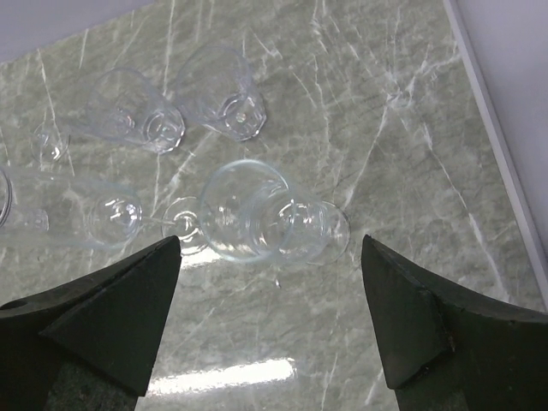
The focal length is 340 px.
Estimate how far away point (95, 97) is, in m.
0.485
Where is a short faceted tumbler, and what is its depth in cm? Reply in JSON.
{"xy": [217, 94], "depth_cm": 43.5}
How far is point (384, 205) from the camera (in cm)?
37.3
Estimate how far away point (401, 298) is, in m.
0.099
